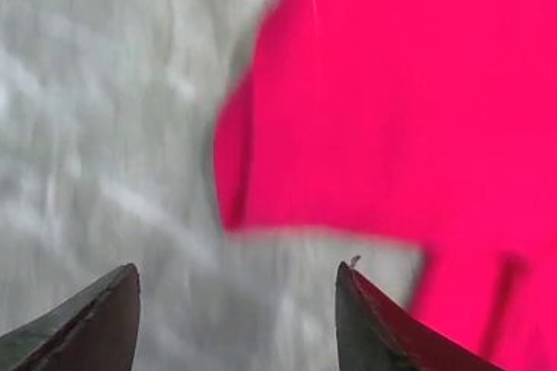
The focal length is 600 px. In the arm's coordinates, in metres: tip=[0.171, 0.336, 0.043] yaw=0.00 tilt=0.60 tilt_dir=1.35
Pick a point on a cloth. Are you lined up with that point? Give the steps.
Cloth: at (483, 82)
Where the gripper would land if lowered straight down: (223, 237)
Offset right in the image: about 0.076 m
Offset up in the image: about 0.046 m
Image right, in the arm's axes = (cos(yaw), sin(yaw)) = (cos(0.00), sin(0.00)) = (1.000, 0.000)
Image up, in the arm's axes = (-sin(yaw), cos(yaw)) = (0.000, 1.000)
Move = offset right * image right + offset up * image up = 0.076 * (1.000, 0.000) + 0.046 * (0.000, 1.000) = (0.076, 0.046) m
Target = tip + move = (0.171, 0.336) + (0.076, 0.046) = (0.247, 0.382) m
Distance to move = sqrt(0.076^2 + 0.046^2) = 0.089 m
Lined up (within 0.02 m)? 0.089 >= 0.02, so no
